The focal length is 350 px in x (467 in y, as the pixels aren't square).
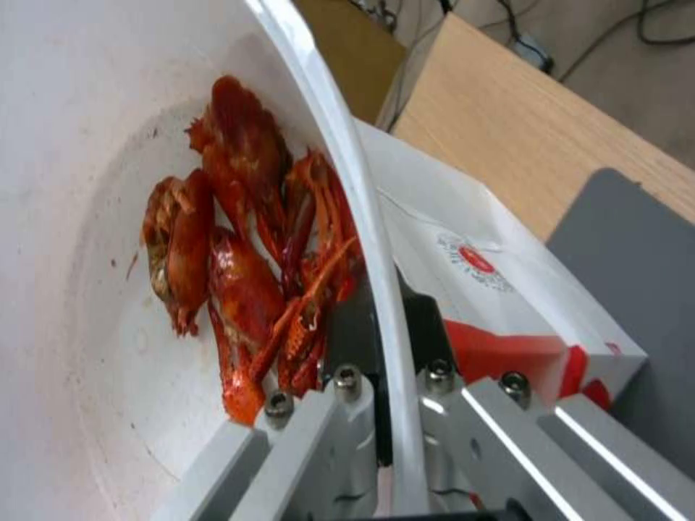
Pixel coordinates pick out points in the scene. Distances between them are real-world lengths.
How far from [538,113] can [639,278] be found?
0.549 ft

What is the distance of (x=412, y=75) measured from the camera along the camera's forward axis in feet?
5.69

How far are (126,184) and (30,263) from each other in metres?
0.06

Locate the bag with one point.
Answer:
(507,289)

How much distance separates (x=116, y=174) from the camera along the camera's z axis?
0.18 metres

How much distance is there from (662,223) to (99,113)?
415 mm

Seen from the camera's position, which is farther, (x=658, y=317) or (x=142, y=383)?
(x=658, y=317)

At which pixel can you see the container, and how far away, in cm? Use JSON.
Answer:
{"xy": [87, 144], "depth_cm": 17.6}

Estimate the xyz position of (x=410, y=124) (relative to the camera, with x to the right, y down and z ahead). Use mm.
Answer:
(97, -159, 549)

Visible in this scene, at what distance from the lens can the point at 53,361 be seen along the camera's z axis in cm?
19.3

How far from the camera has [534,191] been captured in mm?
391

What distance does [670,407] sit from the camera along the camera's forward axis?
0.940ft

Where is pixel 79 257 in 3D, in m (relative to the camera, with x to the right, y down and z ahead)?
(-0.148, -0.001, 0.192)

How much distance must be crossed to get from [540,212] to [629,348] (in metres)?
0.14

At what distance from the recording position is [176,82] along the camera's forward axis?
165 millimetres

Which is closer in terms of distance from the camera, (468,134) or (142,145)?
(142,145)

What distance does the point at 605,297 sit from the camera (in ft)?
1.08

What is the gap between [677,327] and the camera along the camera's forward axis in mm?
288

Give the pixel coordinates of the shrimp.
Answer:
(246,261)

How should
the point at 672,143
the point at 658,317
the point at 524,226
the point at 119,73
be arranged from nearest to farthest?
the point at 119,73, the point at 658,317, the point at 524,226, the point at 672,143
